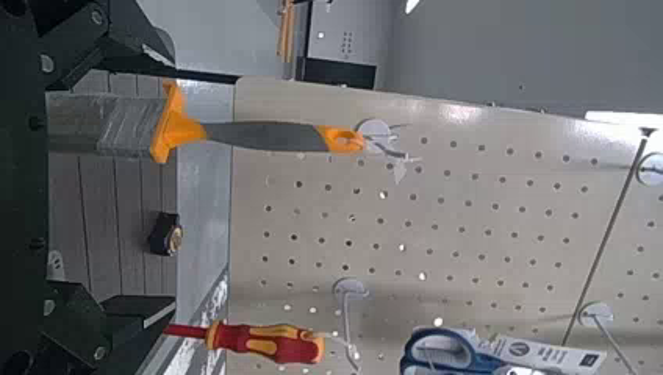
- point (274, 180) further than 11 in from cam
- yes
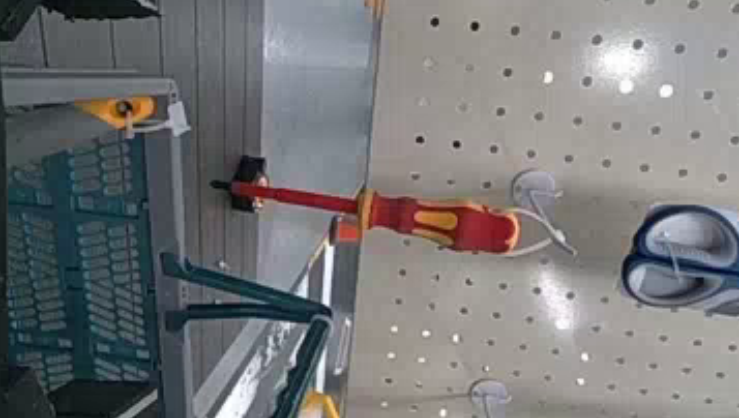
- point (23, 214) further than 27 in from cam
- no
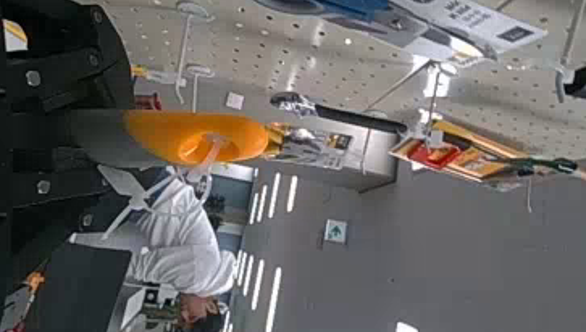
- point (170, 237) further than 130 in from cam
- no
